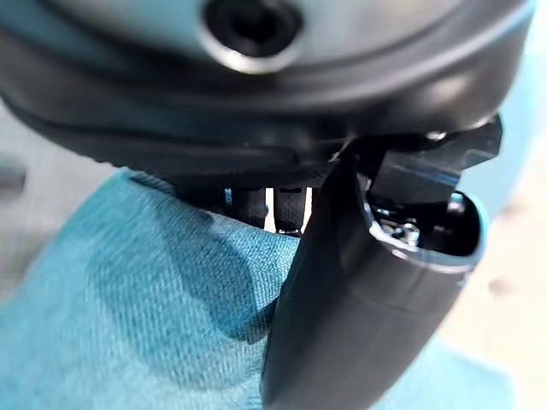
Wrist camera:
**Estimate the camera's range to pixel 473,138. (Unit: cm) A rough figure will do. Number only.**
6

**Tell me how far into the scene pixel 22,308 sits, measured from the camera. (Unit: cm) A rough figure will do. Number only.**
9

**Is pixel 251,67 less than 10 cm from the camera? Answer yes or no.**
yes

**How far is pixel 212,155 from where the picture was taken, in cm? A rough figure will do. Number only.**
7

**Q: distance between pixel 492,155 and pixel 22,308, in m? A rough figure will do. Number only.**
0.16

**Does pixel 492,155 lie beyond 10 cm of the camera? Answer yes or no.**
no

